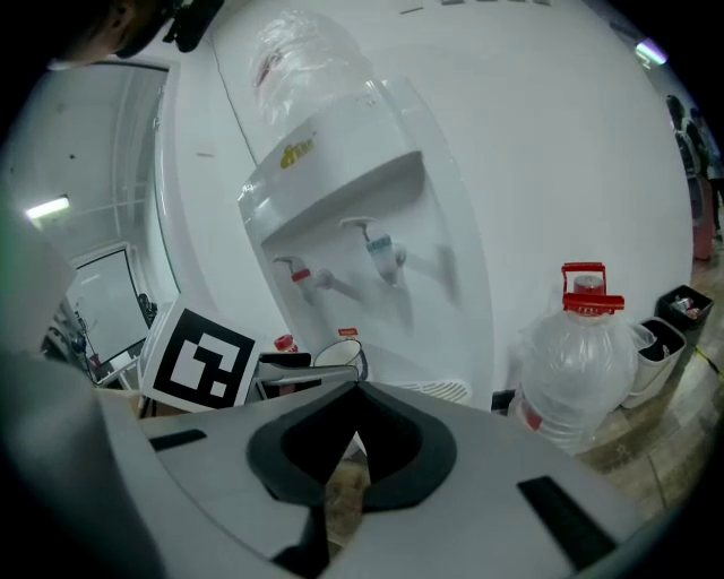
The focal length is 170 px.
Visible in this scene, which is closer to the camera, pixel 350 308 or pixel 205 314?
pixel 205 314

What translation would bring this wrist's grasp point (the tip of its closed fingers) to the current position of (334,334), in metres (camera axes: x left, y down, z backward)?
(0.039, 0.019, -0.173)

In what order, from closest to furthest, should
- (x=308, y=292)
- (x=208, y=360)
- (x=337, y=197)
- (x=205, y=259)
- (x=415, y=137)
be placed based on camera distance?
(x=208, y=360) < (x=415, y=137) < (x=337, y=197) < (x=308, y=292) < (x=205, y=259)

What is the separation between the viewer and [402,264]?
199 mm

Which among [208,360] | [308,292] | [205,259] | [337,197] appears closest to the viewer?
[208,360]

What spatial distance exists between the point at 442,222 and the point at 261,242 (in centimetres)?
24.5

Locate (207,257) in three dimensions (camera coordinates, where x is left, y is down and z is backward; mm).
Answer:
(571, -126, -501)

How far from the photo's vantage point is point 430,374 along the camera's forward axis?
0.784ft

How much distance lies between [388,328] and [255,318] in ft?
2.003

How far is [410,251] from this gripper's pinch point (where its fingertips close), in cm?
14.2

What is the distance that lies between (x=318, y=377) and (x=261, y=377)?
49 millimetres

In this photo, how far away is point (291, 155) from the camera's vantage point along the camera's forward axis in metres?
0.165

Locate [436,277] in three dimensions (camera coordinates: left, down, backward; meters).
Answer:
(-0.085, -0.015, -0.187)

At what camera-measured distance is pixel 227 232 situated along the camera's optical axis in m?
0.574

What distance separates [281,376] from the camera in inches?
5.16

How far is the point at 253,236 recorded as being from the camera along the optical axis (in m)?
0.236

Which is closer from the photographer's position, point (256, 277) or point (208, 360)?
point (208, 360)

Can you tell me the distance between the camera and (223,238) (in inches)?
21.93

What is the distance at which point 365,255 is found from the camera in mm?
213

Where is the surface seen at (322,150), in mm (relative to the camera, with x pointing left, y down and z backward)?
(42, -152, -153)

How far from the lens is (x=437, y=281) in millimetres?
188

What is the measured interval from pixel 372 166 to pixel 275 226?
0.492 feet

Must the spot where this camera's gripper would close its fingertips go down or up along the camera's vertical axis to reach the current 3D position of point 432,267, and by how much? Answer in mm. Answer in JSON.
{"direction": "up", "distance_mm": 80}

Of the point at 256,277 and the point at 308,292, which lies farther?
the point at 256,277

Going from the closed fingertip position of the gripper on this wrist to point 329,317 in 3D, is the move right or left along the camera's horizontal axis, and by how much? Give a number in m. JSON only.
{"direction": "left", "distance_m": 0.044}

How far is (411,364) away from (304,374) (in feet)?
0.564

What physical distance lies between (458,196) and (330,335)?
26.2cm
